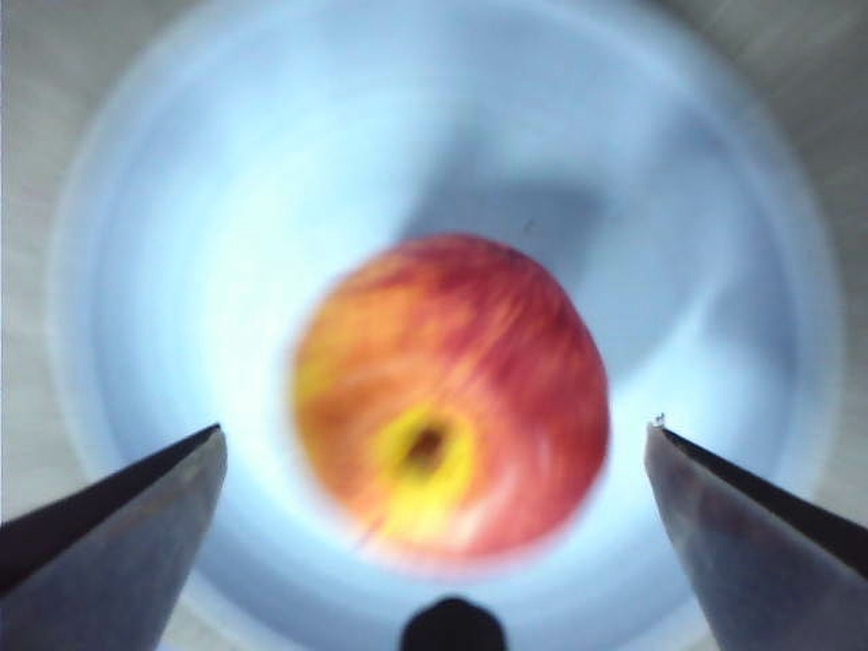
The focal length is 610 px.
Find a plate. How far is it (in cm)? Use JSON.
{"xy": [178, 271], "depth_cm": 18.8}
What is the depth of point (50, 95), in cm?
17.6
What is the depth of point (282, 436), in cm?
19.8
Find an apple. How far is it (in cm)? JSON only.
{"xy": [455, 434], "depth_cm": 11.6}
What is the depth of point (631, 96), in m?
0.151
